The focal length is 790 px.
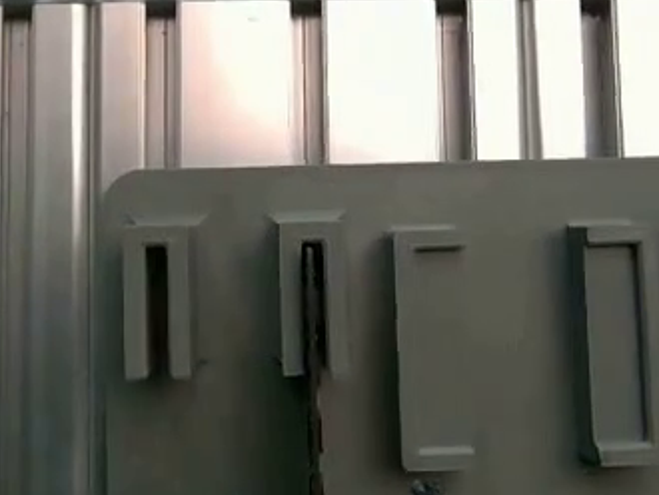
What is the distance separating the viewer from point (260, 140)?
21.0 cm

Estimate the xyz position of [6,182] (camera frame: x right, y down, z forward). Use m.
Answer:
(-0.086, -0.017, 0.203)

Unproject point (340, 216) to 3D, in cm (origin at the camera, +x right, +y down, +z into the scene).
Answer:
(0.3, -0.8, 20.4)

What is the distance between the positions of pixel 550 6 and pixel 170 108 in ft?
0.352

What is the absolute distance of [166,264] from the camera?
188 millimetres

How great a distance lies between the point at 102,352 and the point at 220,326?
1.26 inches

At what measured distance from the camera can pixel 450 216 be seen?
209 mm

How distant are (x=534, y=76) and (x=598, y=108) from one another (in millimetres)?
20

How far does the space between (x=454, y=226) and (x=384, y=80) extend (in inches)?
1.69

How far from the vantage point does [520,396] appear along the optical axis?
214 mm

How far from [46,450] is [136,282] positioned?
59 mm

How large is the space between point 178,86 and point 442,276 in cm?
8.4

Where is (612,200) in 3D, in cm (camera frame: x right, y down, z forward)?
(7.3, -1.3, 21.5)

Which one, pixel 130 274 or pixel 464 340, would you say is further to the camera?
pixel 464 340

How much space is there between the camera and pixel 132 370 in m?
0.182

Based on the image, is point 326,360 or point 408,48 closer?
point 326,360

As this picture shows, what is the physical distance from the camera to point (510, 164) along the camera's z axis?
0.692ft

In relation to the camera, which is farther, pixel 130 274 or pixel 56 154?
pixel 56 154

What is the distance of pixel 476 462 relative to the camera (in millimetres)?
214

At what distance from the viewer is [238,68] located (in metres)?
0.208

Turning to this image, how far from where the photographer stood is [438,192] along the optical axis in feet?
0.684
